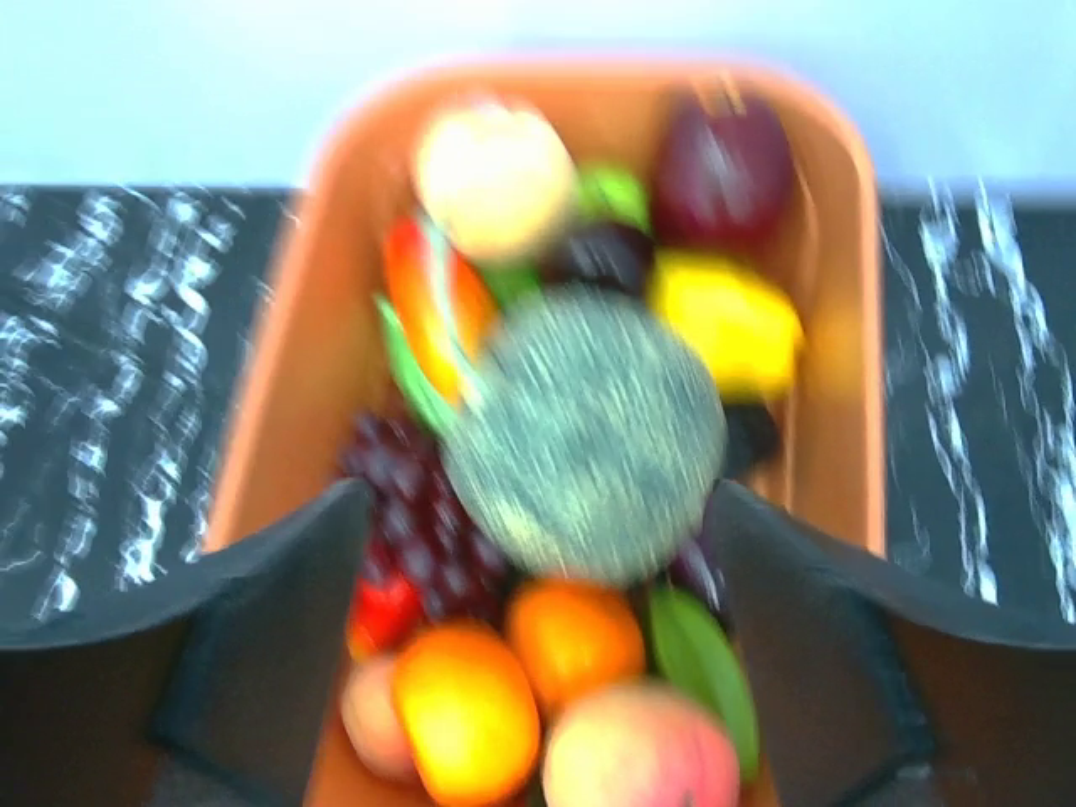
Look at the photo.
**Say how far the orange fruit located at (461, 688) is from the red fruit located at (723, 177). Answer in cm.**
Approx. 25.9 centimetres

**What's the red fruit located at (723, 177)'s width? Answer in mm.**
Approx. 67 millimetres

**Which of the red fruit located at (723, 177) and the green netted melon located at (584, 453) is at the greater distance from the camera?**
The red fruit

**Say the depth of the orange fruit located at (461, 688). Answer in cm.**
Approx. 28.0 centimetres

